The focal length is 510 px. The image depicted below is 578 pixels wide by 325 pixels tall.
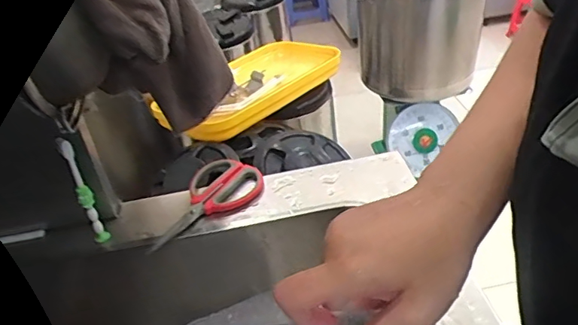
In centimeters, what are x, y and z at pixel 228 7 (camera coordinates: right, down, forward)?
(-23.3, -59.9, 196.7)

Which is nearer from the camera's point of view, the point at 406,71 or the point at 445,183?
the point at 445,183

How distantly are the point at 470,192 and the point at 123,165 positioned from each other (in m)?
1.212

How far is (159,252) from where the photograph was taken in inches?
25.68

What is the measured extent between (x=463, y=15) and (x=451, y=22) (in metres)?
0.042

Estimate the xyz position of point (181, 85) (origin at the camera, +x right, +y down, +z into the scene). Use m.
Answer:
(-0.120, -0.087, 0.573)

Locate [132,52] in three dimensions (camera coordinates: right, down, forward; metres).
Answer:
(-0.150, -0.106, 0.490)

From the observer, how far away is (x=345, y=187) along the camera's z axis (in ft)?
2.221

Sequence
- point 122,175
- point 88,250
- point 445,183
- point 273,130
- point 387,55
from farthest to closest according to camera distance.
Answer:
point 387,55 → point 122,175 → point 273,130 → point 88,250 → point 445,183

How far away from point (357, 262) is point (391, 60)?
137.3 centimetres

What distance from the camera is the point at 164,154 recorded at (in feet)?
3.727

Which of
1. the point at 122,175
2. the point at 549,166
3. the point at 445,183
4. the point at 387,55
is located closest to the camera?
the point at 549,166

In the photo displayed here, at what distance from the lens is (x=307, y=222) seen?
67.0cm

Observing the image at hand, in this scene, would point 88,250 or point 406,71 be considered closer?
point 88,250

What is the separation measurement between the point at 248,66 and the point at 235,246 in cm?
71.7

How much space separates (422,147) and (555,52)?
5.320 ft

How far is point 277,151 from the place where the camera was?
0.947 meters

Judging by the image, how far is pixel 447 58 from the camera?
5.093 ft

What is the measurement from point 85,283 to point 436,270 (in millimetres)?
518

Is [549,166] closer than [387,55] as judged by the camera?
Yes

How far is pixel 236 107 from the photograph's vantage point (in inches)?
41.28

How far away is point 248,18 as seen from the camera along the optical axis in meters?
1.733

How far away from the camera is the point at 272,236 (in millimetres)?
670
